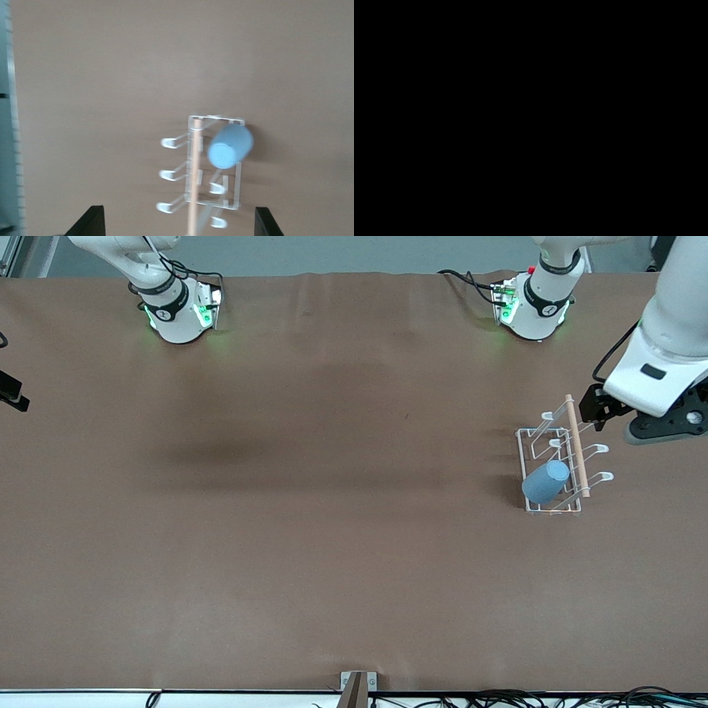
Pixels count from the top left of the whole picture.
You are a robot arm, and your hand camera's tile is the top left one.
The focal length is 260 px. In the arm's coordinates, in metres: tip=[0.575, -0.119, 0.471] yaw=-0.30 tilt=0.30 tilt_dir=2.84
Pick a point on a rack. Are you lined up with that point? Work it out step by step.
Rack: at (195, 182)
Spot straight below the gripper: (245, 139)
Offset right in the image ≈ -0.087 m
Offset up in the image ≈ -0.073 m
Image right, in the arm's axes = (cos(yaw), sin(yaw)) = (cos(-0.30), sin(-0.30)) = (0.955, -0.296)
Image up, in the arm's axes = (-sin(yaw), cos(yaw)) = (0.296, 0.955)
Move = offset right × image right + offset up × image up = -0.087 × (0.955, -0.296) + (-0.073) × (0.296, 0.955) = (-0.105, -0.044) m
Goal = tip + move = (0.575, -0.119) + (-0.105, -0.044) = (0.470, -0.163) m
Length of the move = √((-0.105)² + (-0.044)²) = 0.114 m
Lined up (within 0.02 m)? 0.114 ≥ 0.02, so no
